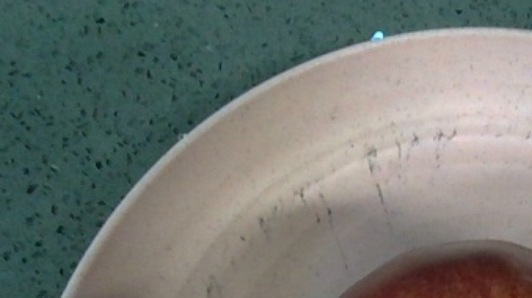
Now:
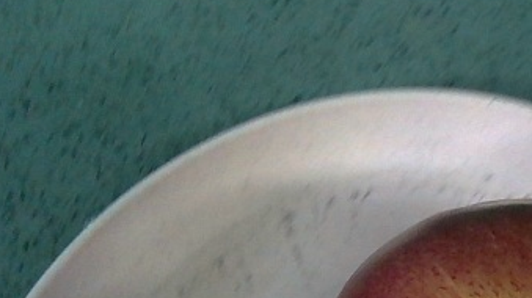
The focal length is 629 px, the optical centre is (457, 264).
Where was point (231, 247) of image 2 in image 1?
[313, 178]
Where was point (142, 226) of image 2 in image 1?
[230, 147]
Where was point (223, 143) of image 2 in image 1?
[316, 68]
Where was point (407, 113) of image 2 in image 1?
[501, 54]
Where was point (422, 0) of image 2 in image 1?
out of view
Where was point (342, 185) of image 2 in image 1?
[428, 125]
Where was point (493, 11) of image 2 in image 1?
out of view
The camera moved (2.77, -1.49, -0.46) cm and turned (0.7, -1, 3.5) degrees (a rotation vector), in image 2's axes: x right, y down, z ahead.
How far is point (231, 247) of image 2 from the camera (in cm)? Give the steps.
Match in image 1: (313, 178)
Lens distortion: small
Corrected for the turn = (313, 178) rotated by (-0.7, 1, -3.5) degrees = (320, 195)
Parallax in x = 320 - 231 = 89 px
Pixels from centre = 320 - 457 = -137 px
Depth = (focal length * move right - pixels from centre * move ahead) / parallax = (629 * 2.77 - (-137) * (-0.46)) / 89 = (1742.33 - 63.02) / 89 = 1679.31 / 89 = 18.9 cm
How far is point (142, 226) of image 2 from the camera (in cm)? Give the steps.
Match in image 1: (230, 147)
Lens distortion: small
Corrected for the turn = (230, 147) rotated by (-0.7, 1, -3.5) degrees = (236, 169)
Parallax in x = 236 - 142 = 94 px
Pixels from centre = 236 - 457 = -221 px
Depth = (focal length * move right - pixels from centre * move ahead) / parallax = (629 * 2.77 - (-221) * (-0.46)) / 94 = (1742.33 - 101.66) / 94 = 1640.67 / 94 = 17.5 cm
